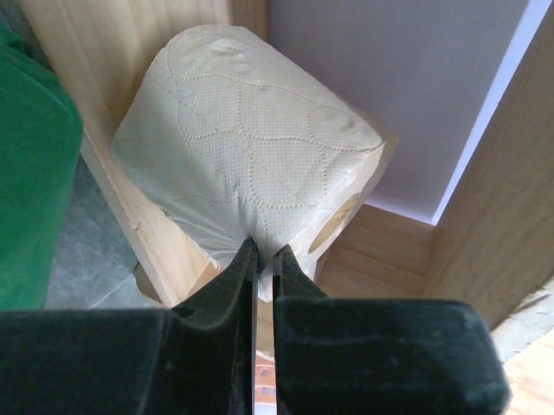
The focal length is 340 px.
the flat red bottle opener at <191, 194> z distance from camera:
no flat red bottle opener visible
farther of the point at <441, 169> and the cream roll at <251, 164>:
the point at <441, 169>
